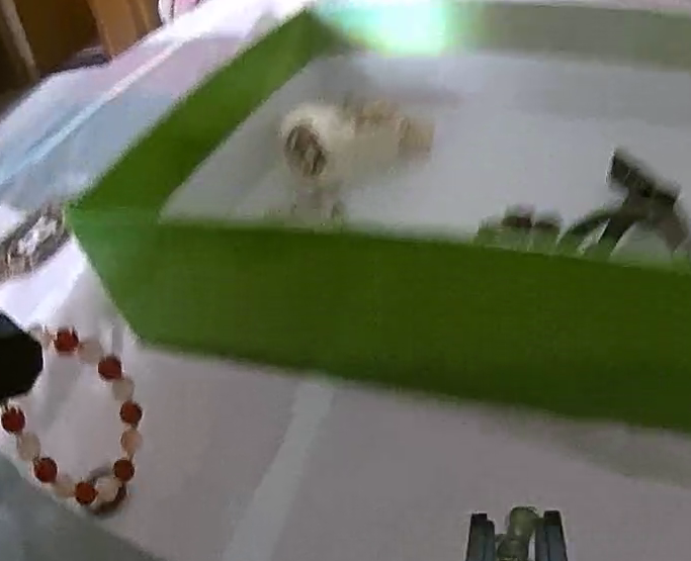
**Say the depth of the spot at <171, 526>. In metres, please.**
approx. 0.204 m

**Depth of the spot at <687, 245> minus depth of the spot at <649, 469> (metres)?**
approx. 0.050 m

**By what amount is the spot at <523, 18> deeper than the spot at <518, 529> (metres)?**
approx. 0.197 m

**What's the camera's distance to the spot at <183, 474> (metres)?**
approx. 0.218 m

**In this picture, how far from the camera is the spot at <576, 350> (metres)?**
approx. 0.166 m

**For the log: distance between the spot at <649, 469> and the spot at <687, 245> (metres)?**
approx. 0.098 m

